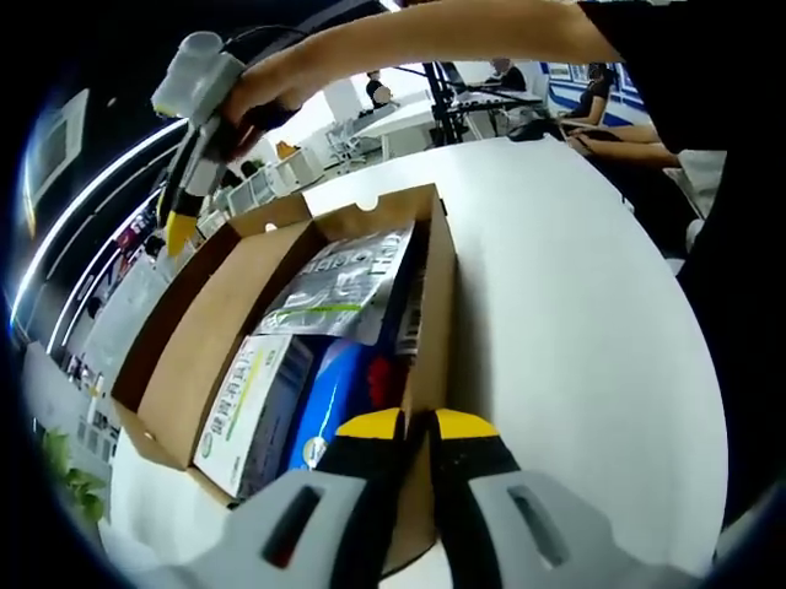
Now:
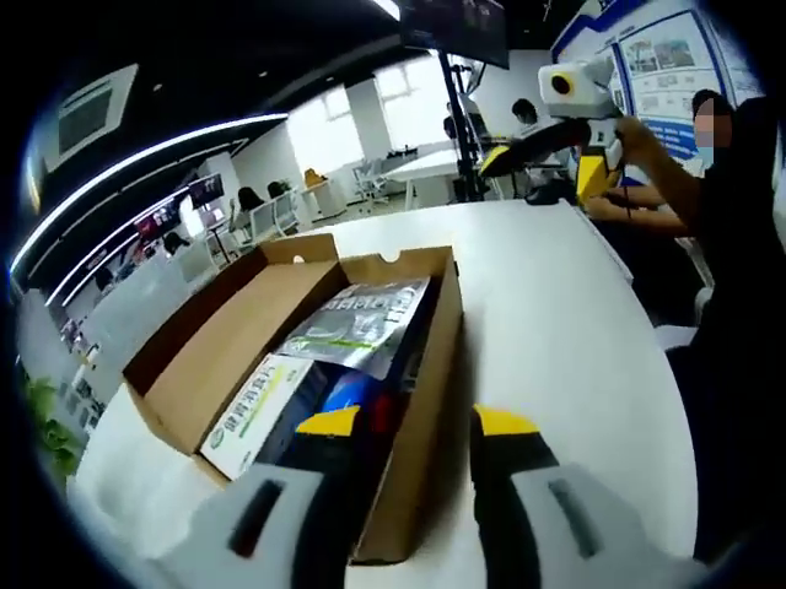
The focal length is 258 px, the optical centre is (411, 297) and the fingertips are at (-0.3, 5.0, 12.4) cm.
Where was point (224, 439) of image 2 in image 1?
[213, 446]
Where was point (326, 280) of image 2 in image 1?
[300, 242]
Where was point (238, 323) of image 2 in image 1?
[215, 309]
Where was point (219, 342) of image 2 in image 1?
[198, 335]
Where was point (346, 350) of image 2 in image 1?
[329, 316]
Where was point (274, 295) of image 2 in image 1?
[248, 270]
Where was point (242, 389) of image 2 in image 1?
[223, 383]
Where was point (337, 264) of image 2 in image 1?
[311, 223]
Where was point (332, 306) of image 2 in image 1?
[310, 269]
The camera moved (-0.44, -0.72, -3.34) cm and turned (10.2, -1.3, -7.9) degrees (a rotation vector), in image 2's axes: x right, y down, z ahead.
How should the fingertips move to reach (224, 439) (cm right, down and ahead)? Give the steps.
Match in image 1: (213, 446)
Lens distortion: too large to triangulate
Depth ≈ 13.0 cm
Right of the camera ≈ -13.7 cm
Down from the camera ≈ 10.4 cm
Offset = (right, down, depth) - fingertips = (-13.7, 10.4, 13.0) - (-0.3, 5.0, 12.4) = (-13.4, 5.4, 0.6) cm
Between the fingers? no
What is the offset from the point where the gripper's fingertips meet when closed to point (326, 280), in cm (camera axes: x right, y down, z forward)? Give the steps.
Match in image 1: (300, 242)
Lens distortion: too large to triangulate
Depth ≈ 30.7 cm
Right of the camera ≈ -10.5 cm
Down from the camera ≈ -2.2 cm
Offset = (right, down, depth) - fingertips = (-10.5, -2.2, 30.7) - (-0.3, 5.0, 12.4) = (-10.2, -7.2, 18.3) cm
Between the fingers? no
